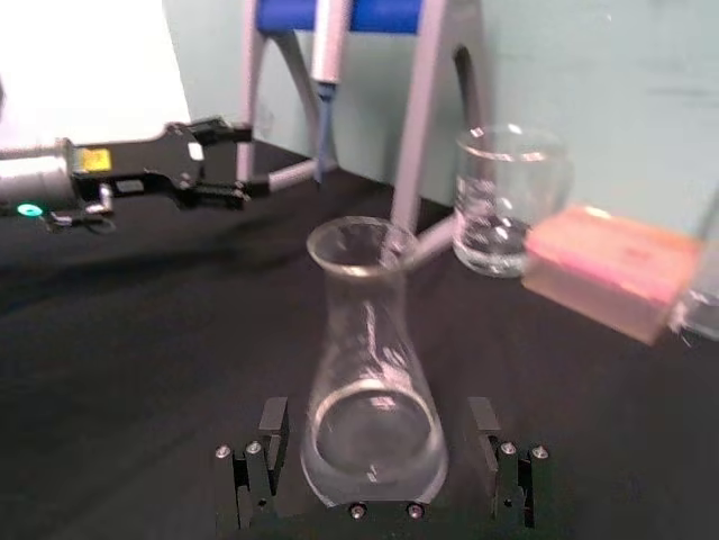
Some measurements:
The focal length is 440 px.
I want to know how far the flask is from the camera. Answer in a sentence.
The distance between the camera and the flask comes out to 188 mm.
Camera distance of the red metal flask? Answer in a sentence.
I can't find the red metal flask in this picture.
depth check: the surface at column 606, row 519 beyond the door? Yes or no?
No door in view, so I can't say.
